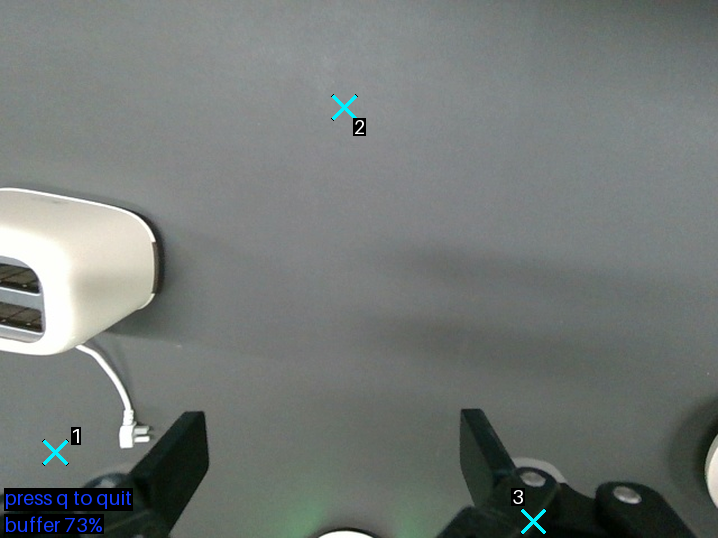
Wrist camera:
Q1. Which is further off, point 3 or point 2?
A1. Point 2.

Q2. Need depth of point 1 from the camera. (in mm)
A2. About 681 millimeters.

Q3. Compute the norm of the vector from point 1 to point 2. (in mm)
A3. About 689 millimeters.

